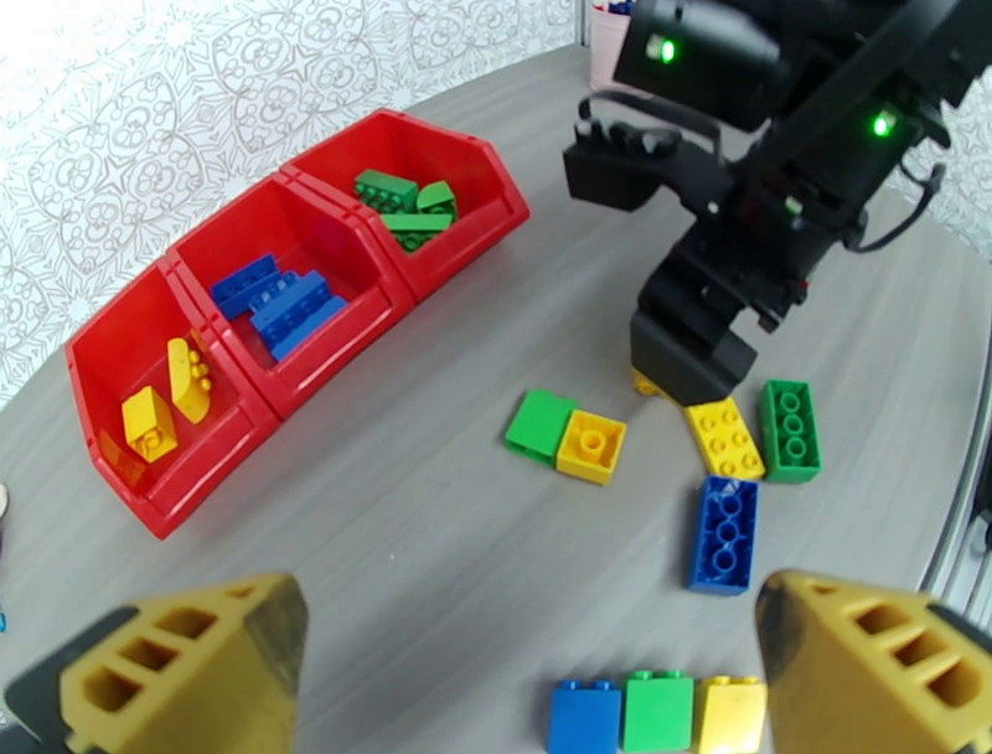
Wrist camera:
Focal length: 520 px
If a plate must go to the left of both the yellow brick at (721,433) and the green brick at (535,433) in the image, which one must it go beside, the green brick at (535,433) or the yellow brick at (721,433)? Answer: the green brick
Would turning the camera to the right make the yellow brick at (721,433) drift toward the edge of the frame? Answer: no
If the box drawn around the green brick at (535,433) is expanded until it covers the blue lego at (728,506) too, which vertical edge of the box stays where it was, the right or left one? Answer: left
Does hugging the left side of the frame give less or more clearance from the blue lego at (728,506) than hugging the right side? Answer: more
